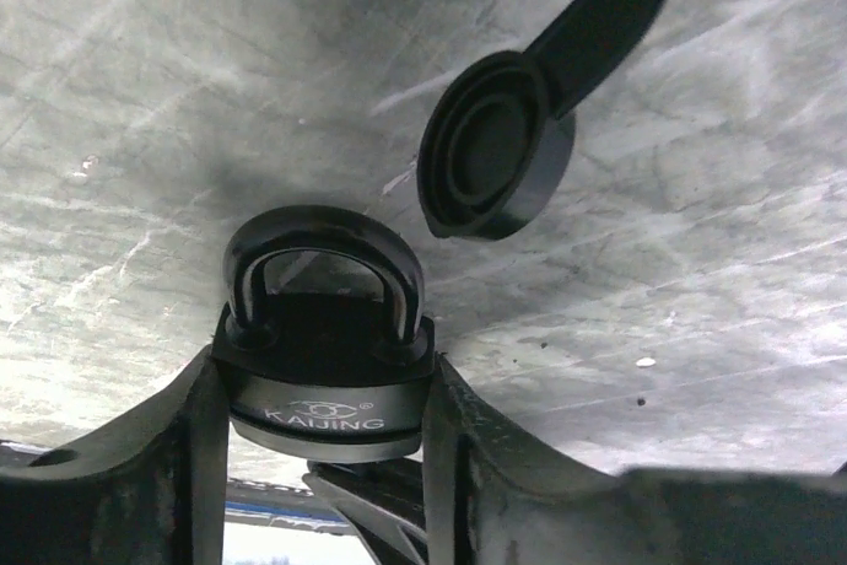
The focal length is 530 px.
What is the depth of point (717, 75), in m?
0.081
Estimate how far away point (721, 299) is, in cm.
13.7
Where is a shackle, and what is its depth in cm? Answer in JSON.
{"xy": [323, 229], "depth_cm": 10.3}
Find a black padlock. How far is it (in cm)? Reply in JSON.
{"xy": [324, 334], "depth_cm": 12.7}
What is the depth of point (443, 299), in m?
0.137
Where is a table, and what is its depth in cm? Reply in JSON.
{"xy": [22, 184], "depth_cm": 10.2}
